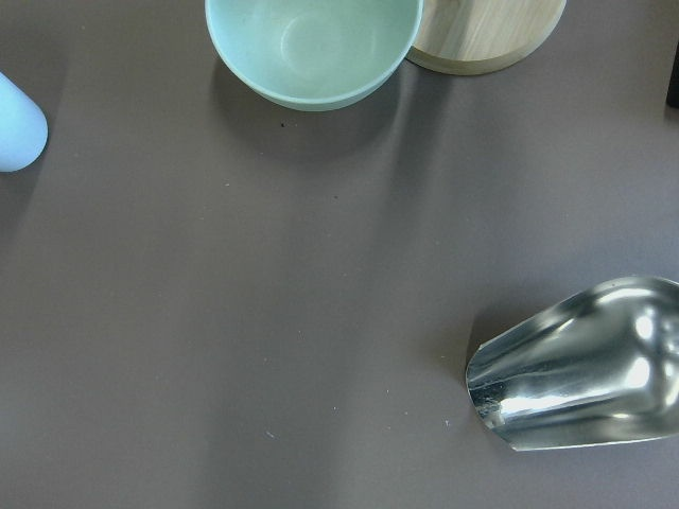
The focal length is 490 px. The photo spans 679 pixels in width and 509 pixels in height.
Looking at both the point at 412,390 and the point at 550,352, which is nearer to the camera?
the point at 550,352

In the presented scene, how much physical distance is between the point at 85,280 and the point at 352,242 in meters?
0.191

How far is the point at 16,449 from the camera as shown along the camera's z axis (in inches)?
13.29

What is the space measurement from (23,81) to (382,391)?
1.140 feet

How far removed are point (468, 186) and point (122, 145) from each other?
251mm

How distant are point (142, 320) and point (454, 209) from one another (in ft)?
0.762

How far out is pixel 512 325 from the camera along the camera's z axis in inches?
13.24

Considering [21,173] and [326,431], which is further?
[21,173]

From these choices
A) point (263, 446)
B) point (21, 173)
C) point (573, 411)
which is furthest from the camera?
point (21, 173)

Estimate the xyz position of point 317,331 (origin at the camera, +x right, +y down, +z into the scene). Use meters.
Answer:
(-0.016, 0.054, 0.340)

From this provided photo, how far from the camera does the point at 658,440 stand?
1.070 feet

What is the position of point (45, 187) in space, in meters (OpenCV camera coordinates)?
(-0.215, -0.048, 0.355)

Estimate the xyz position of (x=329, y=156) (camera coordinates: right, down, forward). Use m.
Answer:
(-0.008, -0.069, 0.351)

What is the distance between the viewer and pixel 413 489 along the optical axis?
12.91 inches

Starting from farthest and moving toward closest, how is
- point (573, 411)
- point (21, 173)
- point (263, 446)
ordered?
point (21, 173) → point (263, 446) → point (573, 411)

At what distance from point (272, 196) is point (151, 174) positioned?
89 mm

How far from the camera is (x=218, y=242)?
0.348m

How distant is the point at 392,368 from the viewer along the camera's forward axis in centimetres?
33.6

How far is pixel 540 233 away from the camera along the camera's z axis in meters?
0.342

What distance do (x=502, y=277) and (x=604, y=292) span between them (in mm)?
63

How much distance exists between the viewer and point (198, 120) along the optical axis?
14.04 inches

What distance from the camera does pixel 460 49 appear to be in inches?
13.57

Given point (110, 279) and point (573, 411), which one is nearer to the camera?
point (573, 411)
